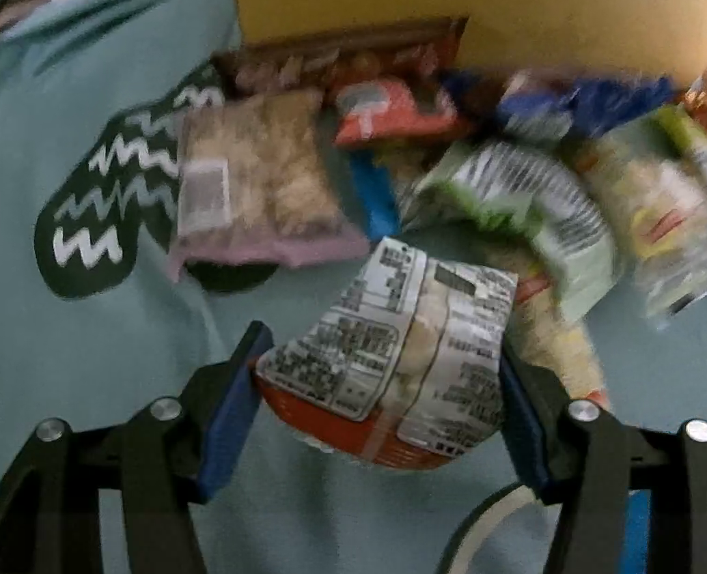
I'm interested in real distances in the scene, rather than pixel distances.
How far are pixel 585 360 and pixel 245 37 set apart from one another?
0.210 metres

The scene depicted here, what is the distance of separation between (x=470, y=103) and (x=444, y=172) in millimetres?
41

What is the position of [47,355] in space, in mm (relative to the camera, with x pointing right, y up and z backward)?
(-138, -37, -152)

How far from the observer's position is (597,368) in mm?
143

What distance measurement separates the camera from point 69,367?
152mm

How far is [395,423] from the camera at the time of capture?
0.101m

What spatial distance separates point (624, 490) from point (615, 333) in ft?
0.453

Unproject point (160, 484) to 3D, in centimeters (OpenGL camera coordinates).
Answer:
(-3.2, -3.4, -6.0)

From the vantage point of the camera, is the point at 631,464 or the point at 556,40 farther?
the point at 556,40

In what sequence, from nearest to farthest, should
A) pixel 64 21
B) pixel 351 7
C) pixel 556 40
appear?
pixel 351 7, pixel 556 40, pixel 64 21

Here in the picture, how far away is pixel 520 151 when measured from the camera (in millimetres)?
154

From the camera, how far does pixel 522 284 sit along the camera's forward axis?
0.156 meters

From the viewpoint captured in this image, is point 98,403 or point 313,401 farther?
point 98,403

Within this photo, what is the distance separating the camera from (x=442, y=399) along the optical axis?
0.100m

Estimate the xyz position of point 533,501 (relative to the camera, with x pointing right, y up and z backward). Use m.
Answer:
(0.068, -0.088, -0.139)

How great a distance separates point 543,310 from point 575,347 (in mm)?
19

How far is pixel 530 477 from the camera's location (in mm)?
74

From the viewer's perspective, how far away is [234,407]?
3.56 inches

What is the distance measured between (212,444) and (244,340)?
0.123 feet

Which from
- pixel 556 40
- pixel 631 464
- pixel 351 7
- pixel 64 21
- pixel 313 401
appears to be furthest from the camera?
pixel 64 21

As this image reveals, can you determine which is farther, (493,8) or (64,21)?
(64,21)

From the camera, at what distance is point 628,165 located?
0.155m

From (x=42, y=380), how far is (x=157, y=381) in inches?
2.41
